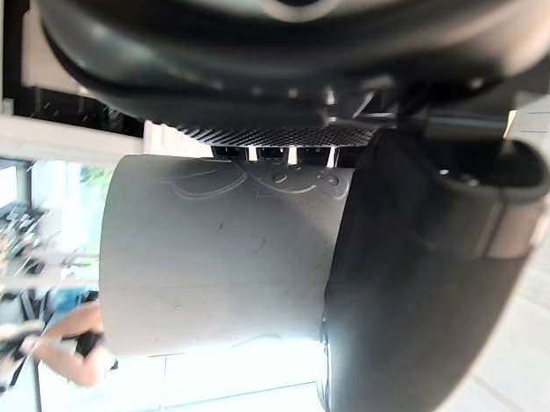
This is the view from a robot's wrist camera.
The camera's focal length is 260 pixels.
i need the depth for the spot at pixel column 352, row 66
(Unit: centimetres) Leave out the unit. 4.3
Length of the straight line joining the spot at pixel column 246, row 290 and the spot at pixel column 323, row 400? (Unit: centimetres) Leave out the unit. 3.8
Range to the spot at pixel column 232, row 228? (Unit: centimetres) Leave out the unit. 7.4
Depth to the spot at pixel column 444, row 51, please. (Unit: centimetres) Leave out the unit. 4.0
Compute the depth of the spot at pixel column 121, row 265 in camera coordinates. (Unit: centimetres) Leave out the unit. 7.2
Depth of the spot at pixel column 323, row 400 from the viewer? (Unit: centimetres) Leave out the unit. 7.1
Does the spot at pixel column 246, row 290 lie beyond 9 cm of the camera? No.
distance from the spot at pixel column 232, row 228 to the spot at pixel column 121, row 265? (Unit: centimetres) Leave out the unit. 3.1
